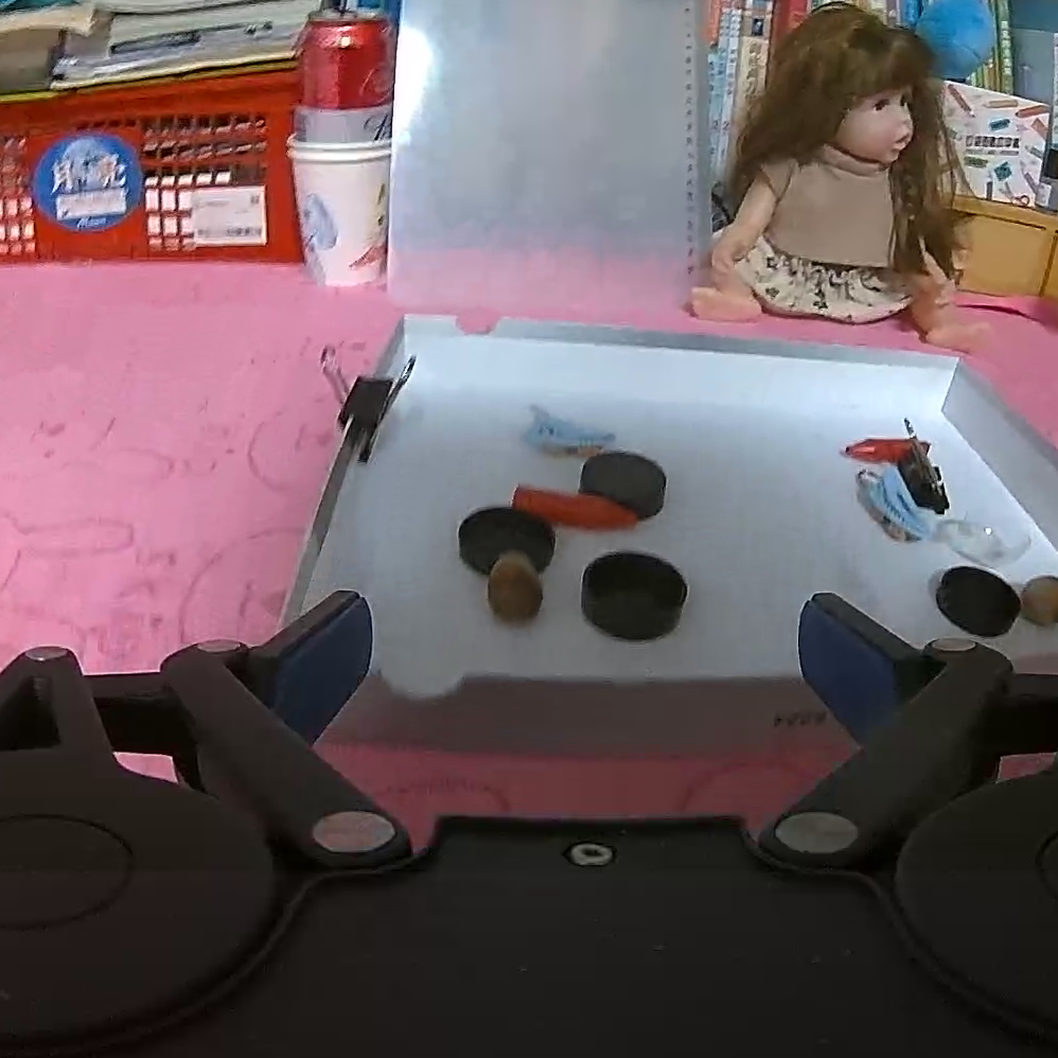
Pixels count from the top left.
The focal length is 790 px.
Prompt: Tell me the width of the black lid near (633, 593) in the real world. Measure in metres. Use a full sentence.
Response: The real-world width of the black lid near (633, 593) is close to 0.034 metres.

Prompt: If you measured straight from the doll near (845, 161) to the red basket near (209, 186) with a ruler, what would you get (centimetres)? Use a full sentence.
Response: The real-world distance between the doll near (845, 161) and the red basket near (209, 186) is approximately 46.0 centimetres.

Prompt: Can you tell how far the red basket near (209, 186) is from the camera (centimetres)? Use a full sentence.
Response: The red basket near (209, 186) has a depth from the camera of 52.2 centimetres.

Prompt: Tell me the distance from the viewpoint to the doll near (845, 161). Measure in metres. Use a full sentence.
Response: Along the camera's viewing axis, the doll near (845, 161) is 0.513 metres out.

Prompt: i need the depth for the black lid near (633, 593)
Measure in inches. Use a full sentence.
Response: The estimated depth of the black lid near (633, 593) from the camera is 9.7 inches.

